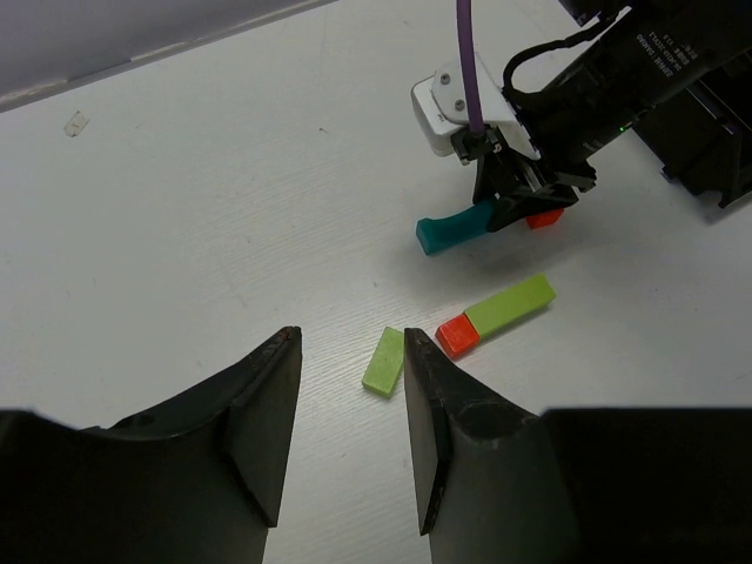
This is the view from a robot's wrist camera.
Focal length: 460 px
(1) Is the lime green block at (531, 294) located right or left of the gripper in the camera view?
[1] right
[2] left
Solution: 1
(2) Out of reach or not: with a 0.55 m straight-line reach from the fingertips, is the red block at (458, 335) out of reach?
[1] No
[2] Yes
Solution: 1
